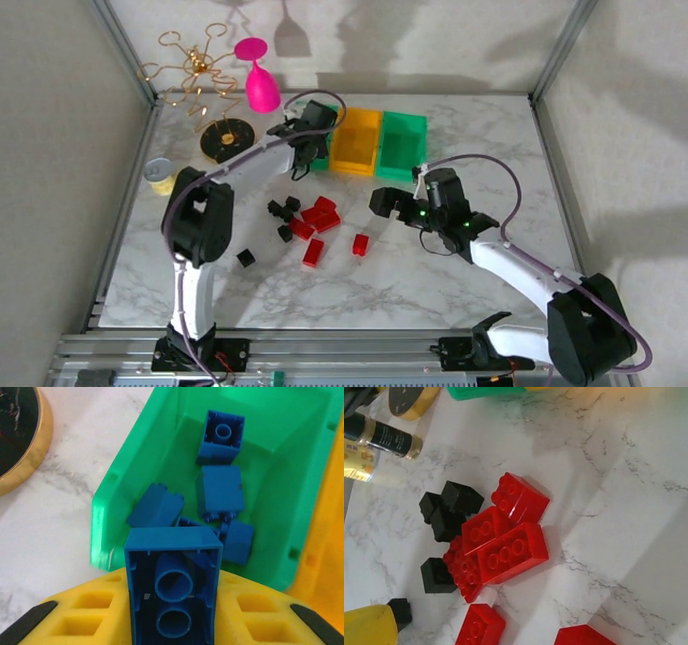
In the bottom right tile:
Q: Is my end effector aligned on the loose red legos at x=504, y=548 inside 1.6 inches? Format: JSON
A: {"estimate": false}
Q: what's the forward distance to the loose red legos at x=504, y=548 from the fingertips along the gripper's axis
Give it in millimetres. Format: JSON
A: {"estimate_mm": 154}
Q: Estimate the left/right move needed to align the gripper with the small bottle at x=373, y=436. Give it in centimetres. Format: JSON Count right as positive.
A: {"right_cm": -23.0}
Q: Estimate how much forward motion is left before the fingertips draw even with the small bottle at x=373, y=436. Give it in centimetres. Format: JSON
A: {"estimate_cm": 33.0}
